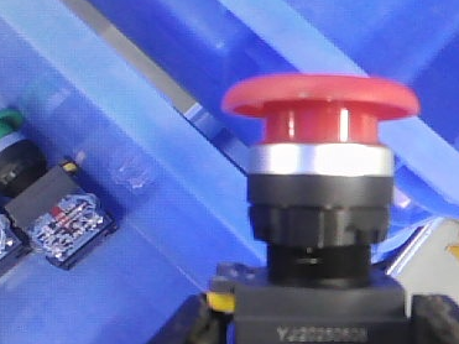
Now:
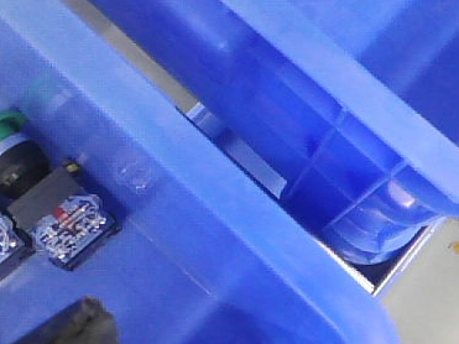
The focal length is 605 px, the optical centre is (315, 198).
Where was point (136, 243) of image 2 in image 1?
[133, 242]
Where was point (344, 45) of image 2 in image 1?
[341, 45]
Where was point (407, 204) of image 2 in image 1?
[403, 205]
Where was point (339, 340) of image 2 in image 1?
hidden
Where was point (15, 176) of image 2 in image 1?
[12, 174]
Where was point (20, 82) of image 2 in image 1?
[18, 81]
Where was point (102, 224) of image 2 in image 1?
[99, 223]
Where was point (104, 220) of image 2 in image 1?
[101, 219]
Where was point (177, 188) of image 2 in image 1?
[174, 187]
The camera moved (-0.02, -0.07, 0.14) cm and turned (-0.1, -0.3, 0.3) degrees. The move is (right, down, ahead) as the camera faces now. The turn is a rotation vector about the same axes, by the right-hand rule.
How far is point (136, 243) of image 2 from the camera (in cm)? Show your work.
Match in image 1: (133, 242)
Lens distortion: small
Without the rotation = (133, 242) rotated by (0.1, 0.3, -0.3) degrees = (137, 242)
Shift in x = 137 - 136 = 1 px, too small to triangulate
Depth ≈ 31.5 cm
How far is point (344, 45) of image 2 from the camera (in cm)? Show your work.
Match in image 1: (341, 45)
Lens distortion: small
Without the rotation = (341, 45) rotated by (0.1, 0.3, -0.3) degrees = (343, 44)
Shift in x = 343 - 344 = -1 px, too small to triangulate
Depth ≈ 37.6 cm
